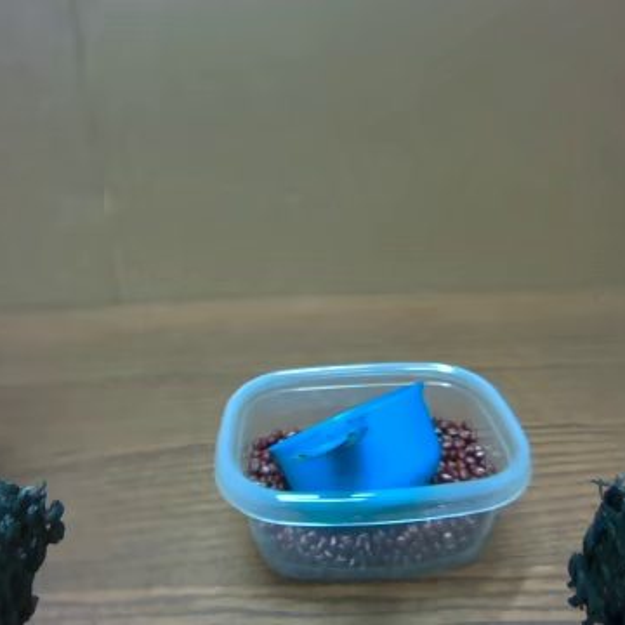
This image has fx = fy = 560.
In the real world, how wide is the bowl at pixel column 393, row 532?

It's about 15.1 cm across.

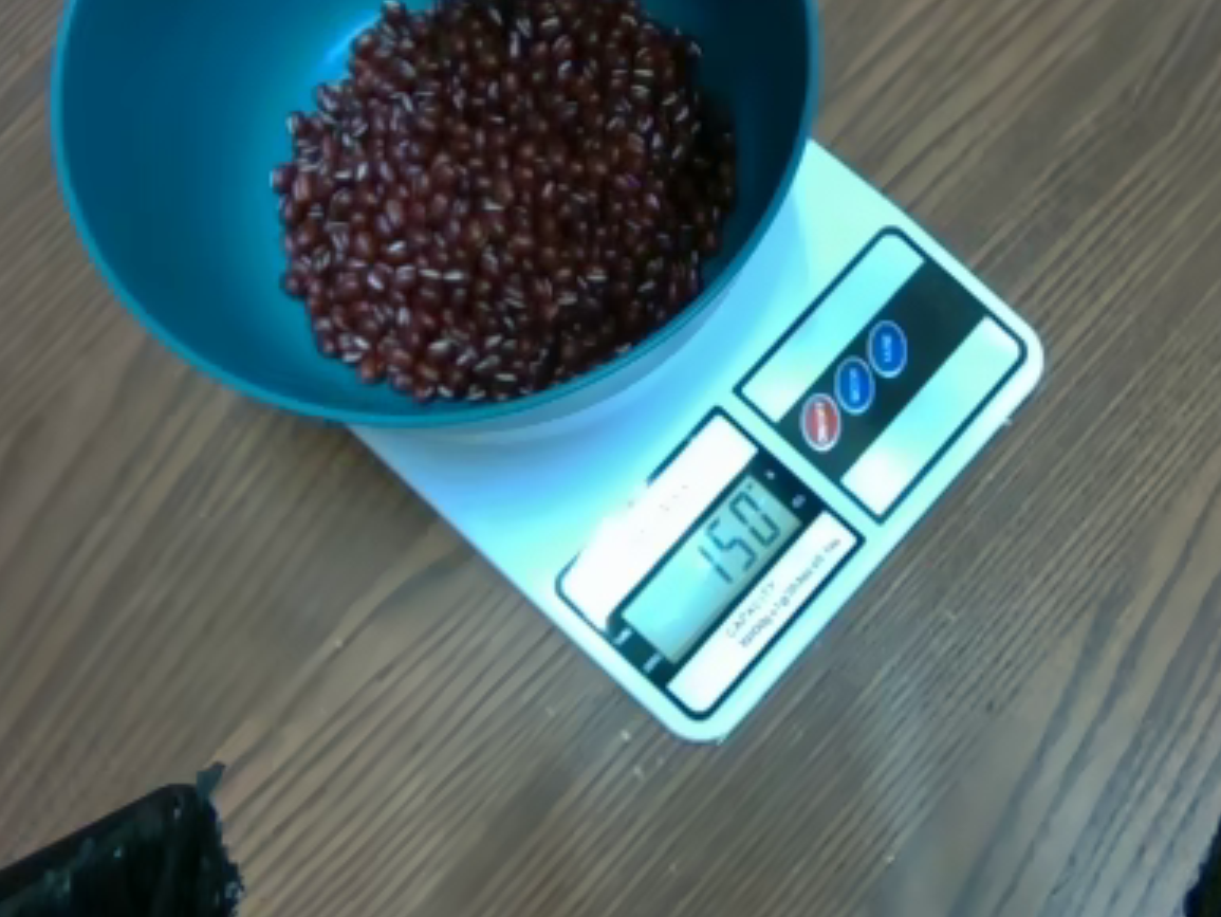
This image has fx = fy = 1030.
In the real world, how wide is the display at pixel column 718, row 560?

It's about 2.2 cm across.

